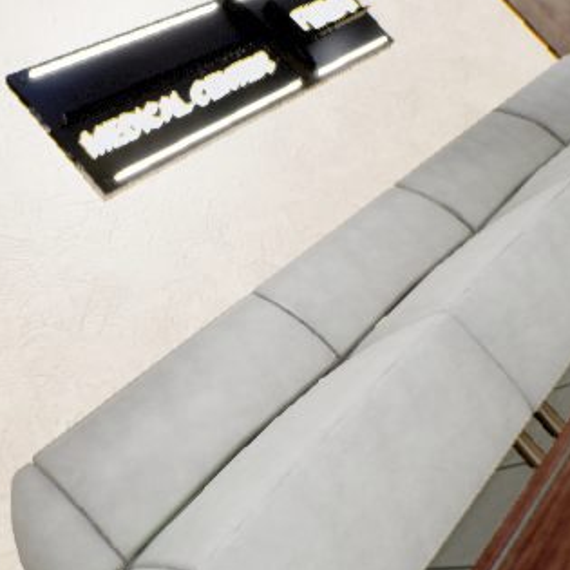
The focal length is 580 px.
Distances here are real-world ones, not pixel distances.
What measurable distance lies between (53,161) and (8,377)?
1.06m

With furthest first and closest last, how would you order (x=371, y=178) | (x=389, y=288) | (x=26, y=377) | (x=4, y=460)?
(x=371, y=178) > (x=389, y=288) > (x=26, y=377) > (x=4, y=460)

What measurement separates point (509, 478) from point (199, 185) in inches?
74.9

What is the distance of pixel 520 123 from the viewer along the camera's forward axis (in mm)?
4027

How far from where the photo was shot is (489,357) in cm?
201

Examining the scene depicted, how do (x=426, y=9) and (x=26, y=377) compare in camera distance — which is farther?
(x=426, y=9)

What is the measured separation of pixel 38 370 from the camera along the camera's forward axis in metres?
2.17

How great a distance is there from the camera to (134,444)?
1964mm

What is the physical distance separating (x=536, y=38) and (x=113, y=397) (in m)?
4.63

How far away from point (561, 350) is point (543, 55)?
145 inches

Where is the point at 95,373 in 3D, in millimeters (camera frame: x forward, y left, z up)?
(2269, 788, -369)

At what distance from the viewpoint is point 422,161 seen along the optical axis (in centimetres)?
384

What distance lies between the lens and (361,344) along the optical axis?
8.26 feet

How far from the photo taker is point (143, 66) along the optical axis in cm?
307

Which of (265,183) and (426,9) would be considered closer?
(265,183)

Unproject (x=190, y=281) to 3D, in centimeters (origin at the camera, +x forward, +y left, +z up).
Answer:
(268, 45, 1)

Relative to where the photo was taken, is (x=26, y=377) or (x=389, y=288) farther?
(x=389, y=288)

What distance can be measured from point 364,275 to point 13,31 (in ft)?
6.90

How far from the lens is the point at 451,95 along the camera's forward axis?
4.30 m

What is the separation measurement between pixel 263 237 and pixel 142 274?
697mm

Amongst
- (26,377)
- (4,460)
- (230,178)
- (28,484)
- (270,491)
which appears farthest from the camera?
(230,178)

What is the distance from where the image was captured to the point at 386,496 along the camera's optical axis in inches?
61.8

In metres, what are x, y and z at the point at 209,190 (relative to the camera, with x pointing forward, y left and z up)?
(2.97, 0.40, 0.46)
